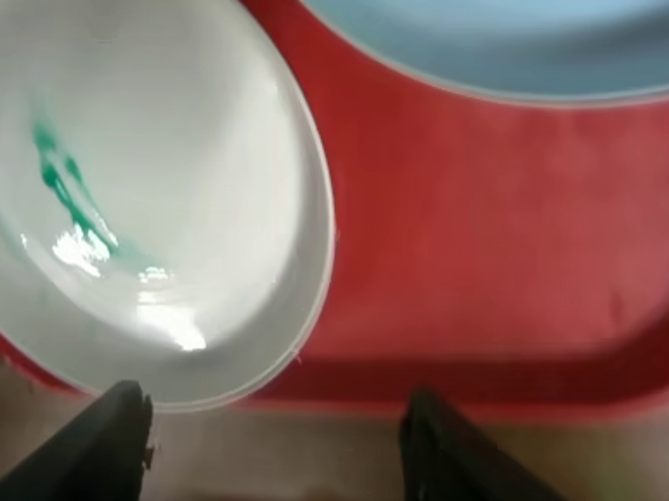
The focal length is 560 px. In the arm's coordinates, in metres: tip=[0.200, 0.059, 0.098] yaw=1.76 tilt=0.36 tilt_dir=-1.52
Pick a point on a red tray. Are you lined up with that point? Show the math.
Red tray: at (555, 290)
Spot straight below the gripper: (383, 197)
Offset right in the image ≈ 0.057 m
Offset up in the image ≈ -0.024 m
Image right, in the arm's axes = (cos(yaw), sin(yaw)) = (cos(1.76), sin(1.76)) = (-0.188, 0.982)
Image up, in the arm's axes = (-sin(yaw), cos(yaw)) = (-0.982, -0.188)
Move = offset right × image right + offset up × image up = 0.057 × (-0.188, 0.982) + (-0.024) × (-0.982, -0.188) = (0.013, 0.060) m
Target = tip + move = (0.200, 0.059) + (0.013, 0.060) = (0.213, 0.119) m
Length of the move = √(0.013² + 0.060²) = 0.061 m
Lined up (within 0.02 m)? 0.061 ≥ 0.02, so no
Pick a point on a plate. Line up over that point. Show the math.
Plate: at (111, 146)
Spot straight below the gripper: (383, 197)
Offset right in the image ≈ -0.107 m
Offset up in the image ≈ 0.005 m
Image right, in the arm's axes = (cos(yaw), sin(yaw)) = (cos(1.76), sin(1.76)) = (-0.188, 0.982)
Image up, in the arm's axes = (-sin(yaw), cos(yaw)) = (-0.982, -0.188)
Move = offset right × image right + offset up × image up = -0.107 × (-0.188, 0.982) + 0.005 × (-0.982, -0.188) = (0.015, -0.106) m
Target = tip + move = (0.200, 0.059) + (0.015, -0.106) = (0.215, -0.047) m
Length of the move = √(0.015² + (-0.106)²) = 0.107 m
Lined up before moving (within 0.02 m)? 0.107 ≥ 0.02, so no
